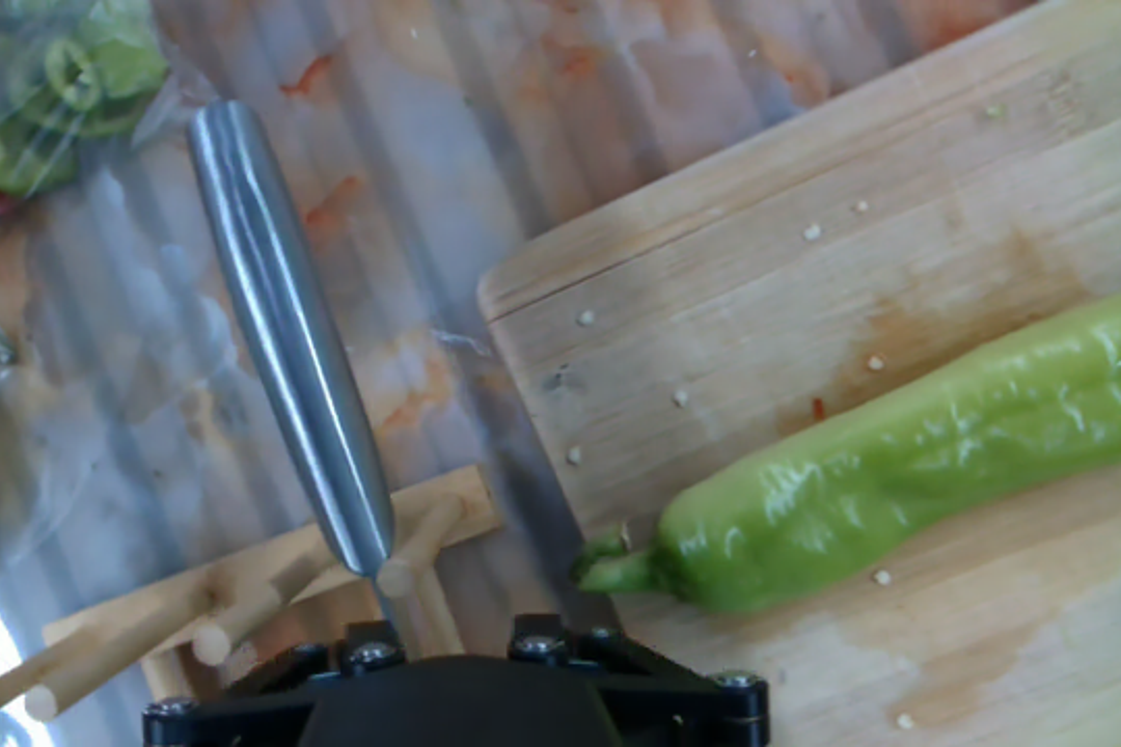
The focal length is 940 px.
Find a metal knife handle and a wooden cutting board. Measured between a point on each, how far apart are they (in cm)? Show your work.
Metal knife handle: at (283, 314), depth ≈ 21.4 cm
Wooden cutting board: at (901, 227), depth ≈ 27.2 cm
Gap across the image ≈ 17.0 cm
Depth gap = 27.2 - 21.4 = 5.8 cm
Straight-line distance = √(gap across the image² + depth gap²) = √(17.0² + 5.8²) = 18.0 cm
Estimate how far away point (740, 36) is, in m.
0.29
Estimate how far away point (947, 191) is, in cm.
27.0
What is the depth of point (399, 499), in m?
0.30
